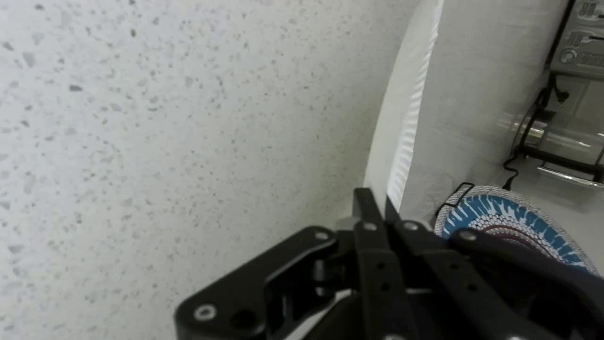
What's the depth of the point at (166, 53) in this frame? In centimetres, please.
15.4 centimetres
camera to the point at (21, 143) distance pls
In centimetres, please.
12.7 centimetres
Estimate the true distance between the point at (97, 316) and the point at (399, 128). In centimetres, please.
18.2 centimetres
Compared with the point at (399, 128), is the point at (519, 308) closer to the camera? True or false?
true
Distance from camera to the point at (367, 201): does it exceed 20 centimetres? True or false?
false
